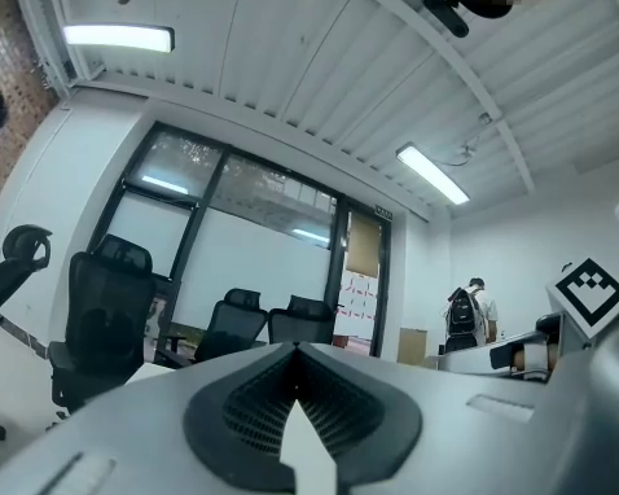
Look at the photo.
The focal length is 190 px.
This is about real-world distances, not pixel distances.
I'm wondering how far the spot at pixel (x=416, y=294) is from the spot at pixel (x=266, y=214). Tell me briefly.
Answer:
Best guess: 2.17 meters.
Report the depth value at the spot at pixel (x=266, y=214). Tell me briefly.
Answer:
It's about 2.09 meters away.
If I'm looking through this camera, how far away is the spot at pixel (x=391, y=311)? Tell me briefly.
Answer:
Roughly 2.40 meters.
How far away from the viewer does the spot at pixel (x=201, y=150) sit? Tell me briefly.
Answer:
Close to 1.87 meters.
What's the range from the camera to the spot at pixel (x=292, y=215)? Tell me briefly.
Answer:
I'd estimate 2.23 meters.
